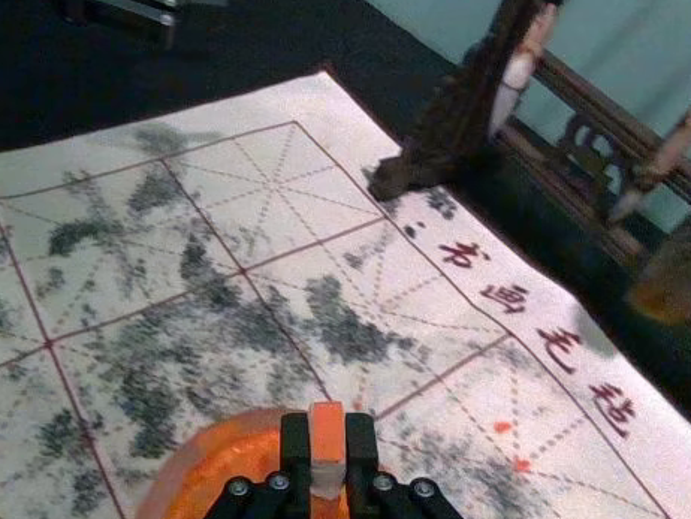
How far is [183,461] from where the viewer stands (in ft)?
0.722

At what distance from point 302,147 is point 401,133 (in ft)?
0.246

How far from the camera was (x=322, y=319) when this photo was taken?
297mm

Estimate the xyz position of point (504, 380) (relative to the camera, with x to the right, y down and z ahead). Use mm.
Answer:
(75, 58, 289)

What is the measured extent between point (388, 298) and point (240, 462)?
0.406 feet

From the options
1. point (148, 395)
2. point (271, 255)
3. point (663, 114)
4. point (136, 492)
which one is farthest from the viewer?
point (663, 114)

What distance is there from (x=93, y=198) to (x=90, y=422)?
135 millimetres

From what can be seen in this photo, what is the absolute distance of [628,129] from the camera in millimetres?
271

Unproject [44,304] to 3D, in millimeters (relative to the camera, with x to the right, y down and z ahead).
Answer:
(-142, 21, 267)

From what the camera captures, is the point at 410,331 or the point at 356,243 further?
the point at 356,243

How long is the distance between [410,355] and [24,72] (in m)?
0.313

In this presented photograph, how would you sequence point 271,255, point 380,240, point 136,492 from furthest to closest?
point 380,240, point 271,255, point 136,492

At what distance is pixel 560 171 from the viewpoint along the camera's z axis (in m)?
0.312

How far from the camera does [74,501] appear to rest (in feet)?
0.714

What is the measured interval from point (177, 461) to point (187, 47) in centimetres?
32.5

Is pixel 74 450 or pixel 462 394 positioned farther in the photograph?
pixel 462 394

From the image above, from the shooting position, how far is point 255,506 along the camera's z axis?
0.450ft

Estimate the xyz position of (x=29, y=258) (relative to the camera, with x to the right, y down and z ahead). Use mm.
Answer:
(-158, -1, 283)

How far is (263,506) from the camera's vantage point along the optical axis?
0.138 metres

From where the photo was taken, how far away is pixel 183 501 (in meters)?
0.211

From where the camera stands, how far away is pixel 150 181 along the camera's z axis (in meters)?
0.335

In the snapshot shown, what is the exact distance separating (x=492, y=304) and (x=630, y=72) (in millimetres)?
190

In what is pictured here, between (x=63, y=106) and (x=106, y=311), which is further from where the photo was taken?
(x=63, y=106)
